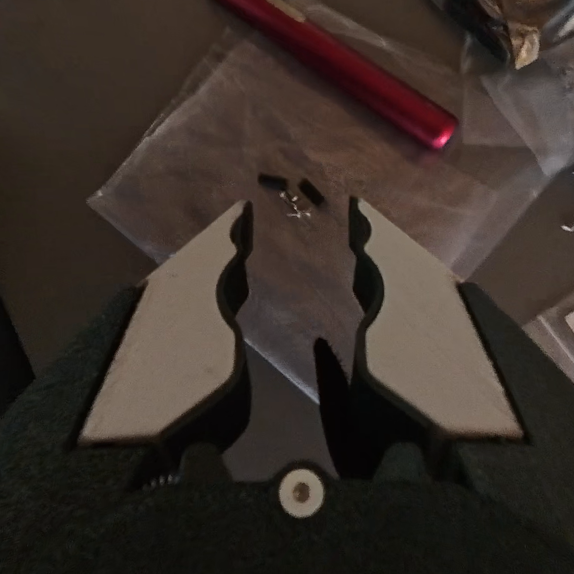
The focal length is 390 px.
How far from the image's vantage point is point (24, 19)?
9.04 inches

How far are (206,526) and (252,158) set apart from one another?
18.1 cm

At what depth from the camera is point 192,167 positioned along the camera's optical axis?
20.9 centimetres

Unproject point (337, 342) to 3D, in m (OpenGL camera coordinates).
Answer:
(0.025, -0.025, -0.194)

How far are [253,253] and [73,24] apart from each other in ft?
0.59

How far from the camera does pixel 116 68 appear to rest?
219mm

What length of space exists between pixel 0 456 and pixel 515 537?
73 mm

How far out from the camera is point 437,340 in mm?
79

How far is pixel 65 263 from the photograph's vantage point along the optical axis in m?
0.22

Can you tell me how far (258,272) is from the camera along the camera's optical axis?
20.1 centimetres

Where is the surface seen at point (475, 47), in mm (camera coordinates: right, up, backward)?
(100, 126, -187)

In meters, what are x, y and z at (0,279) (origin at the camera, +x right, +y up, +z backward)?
(-0.156, 0.007, -0.224)

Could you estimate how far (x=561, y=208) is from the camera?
0.587ft

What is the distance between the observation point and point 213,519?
53 millimetres

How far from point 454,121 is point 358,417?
15.6cm

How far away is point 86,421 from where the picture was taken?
2.72 inches
